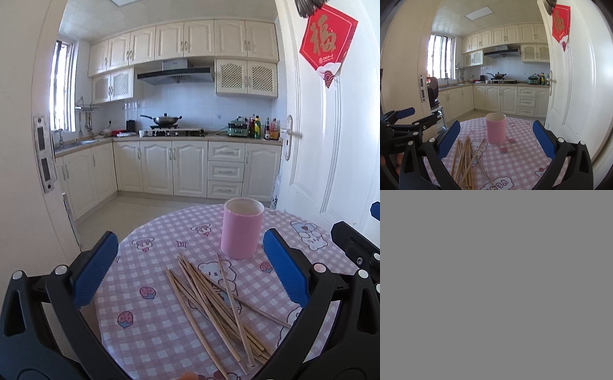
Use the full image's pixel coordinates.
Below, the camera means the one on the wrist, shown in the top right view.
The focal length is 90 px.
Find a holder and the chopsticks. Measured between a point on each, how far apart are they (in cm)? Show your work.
Holder: pixel (496, 128), depth ≈ 29.6 cm
Chopsticks: pixel (466, 159), depth ≈ 22.4 cm
Gap in the image plane ≈ 13.3 cm
Depth gap = 29.6 - 22.4 = 7.2 cm
Straight-line distance = sqrt(gap in the image plane^2 + depth gap^2) = sqrt(13.3^2 + 7.2^2) = 15.1 cm
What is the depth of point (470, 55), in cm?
248.7
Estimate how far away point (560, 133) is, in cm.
45.1
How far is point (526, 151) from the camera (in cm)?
26.1
